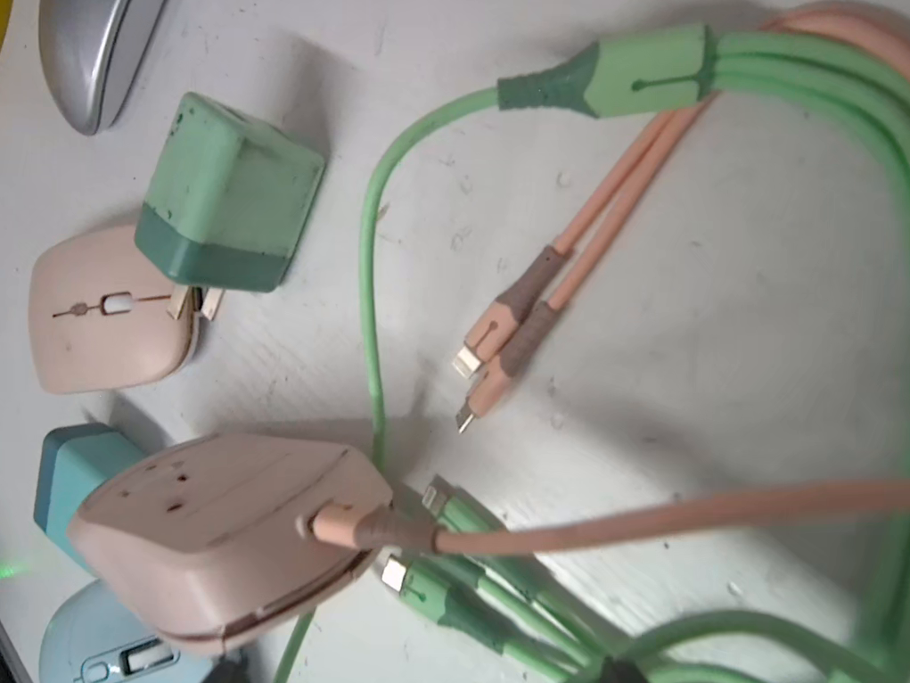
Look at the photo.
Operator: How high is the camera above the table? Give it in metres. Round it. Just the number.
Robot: 0.14
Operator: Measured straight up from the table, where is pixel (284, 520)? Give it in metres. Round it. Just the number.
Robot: 0.05
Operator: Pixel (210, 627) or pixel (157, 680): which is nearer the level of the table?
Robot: pixel (157, 680)
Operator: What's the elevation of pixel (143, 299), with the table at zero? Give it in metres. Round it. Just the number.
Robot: 0.02
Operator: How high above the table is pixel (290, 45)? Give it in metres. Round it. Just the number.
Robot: 0.00
